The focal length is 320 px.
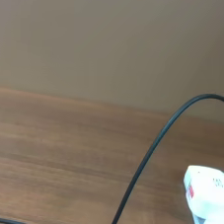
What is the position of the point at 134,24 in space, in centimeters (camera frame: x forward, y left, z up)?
(56.7, -3.8, 15.3)

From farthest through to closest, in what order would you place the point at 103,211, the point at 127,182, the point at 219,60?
the point at 219,60 → the point at 127,182 → the point at 103,211

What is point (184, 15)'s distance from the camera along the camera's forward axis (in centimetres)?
56.1

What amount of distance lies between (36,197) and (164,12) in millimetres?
376

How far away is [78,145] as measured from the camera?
18.74 inches

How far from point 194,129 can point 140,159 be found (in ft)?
0.54

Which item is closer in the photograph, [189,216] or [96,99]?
[189,216]

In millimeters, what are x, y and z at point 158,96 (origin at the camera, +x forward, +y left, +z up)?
(628, -86, 30)

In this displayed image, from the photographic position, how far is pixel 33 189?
1.218 ft

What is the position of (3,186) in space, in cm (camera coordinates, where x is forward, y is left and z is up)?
(36.6, 12.8, -8.8)

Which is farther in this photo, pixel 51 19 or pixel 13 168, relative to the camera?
pixel 51 19

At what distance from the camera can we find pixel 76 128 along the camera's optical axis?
521mm

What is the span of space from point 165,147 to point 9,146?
24.0 cm

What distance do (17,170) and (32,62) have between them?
10.35 inches

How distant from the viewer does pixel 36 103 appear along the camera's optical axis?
573 millimetres

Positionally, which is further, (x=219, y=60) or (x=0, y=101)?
(x=219, y=60)

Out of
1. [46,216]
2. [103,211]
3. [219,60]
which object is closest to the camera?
[46,216]

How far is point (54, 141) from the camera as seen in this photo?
1.557ft

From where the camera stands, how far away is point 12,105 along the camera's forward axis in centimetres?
55.2

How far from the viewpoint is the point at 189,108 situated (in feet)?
2.10

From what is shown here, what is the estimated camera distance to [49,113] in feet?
1.81

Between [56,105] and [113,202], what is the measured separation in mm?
258

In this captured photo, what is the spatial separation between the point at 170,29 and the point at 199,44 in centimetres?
5.9
